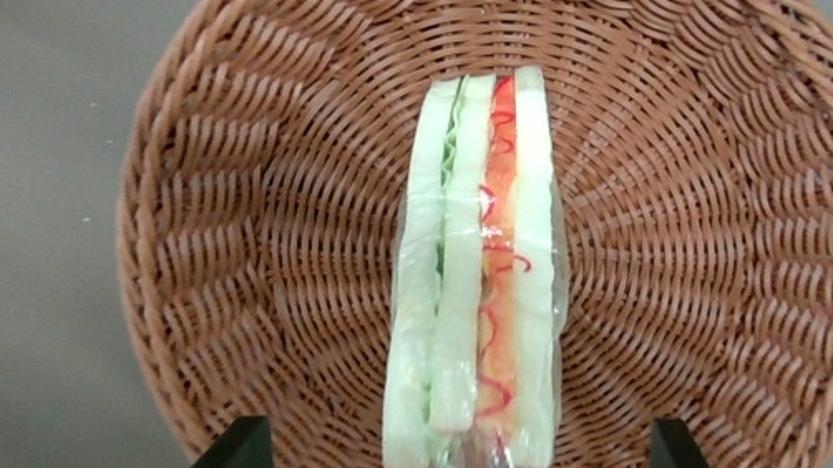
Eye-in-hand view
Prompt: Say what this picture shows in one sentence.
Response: A plastic-wrapped sandwich, which looks like a toy, lies in a round brown woven basket on a grey surface, with two dark gripper fingertips at the bottom edge.

Prompt: Which direction, left or right, aligns the end effector with the basket seen at x=725, y=117?
Response: right

Prompt: tcp to the basket seen at x=725, y=117 along the approach axis, how far
Use centimetres. Digits only.
Response: 12.6

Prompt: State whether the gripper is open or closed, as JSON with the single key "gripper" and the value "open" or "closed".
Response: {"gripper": "open"}

Prompt: For pointing straight at the basket seen at x=725, y=117, is the needed shift up or down in the camera frame?
Response: up

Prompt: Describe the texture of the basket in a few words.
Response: Woven brown wicker

